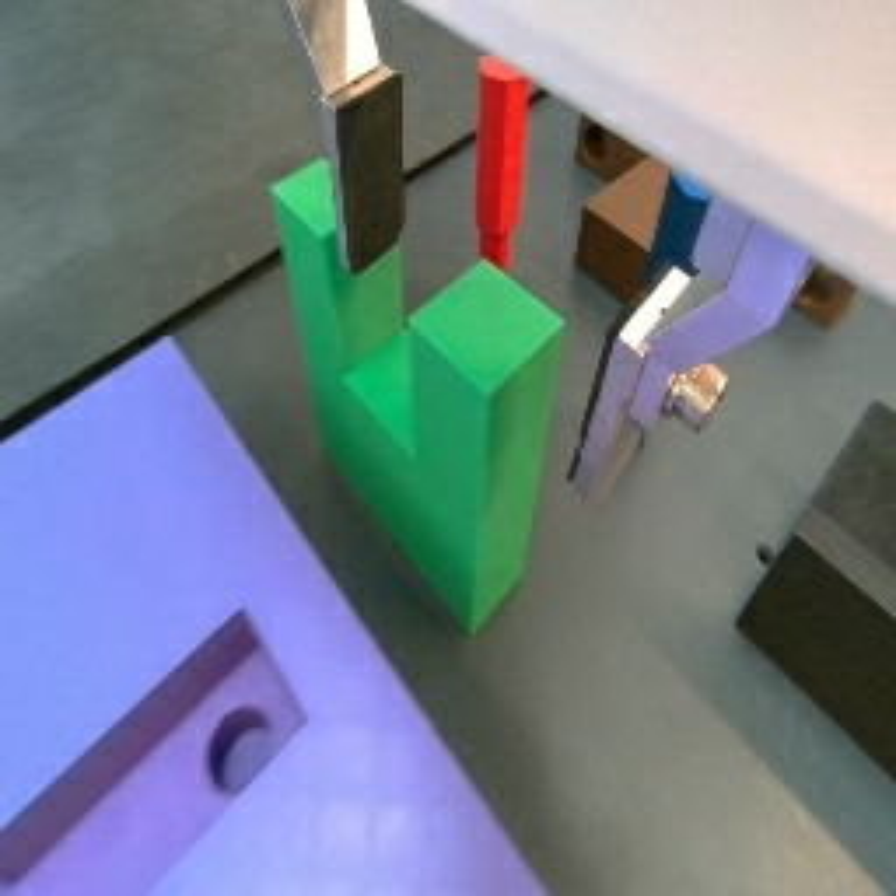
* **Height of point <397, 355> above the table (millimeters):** 54
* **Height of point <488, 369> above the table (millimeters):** 100
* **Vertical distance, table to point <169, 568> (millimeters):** 54
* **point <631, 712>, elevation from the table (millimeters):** 0
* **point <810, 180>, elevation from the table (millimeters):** 165
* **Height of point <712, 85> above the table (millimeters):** 169
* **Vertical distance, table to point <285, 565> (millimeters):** 54
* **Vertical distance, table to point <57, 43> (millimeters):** 91
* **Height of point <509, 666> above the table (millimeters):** 0
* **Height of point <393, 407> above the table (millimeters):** 54
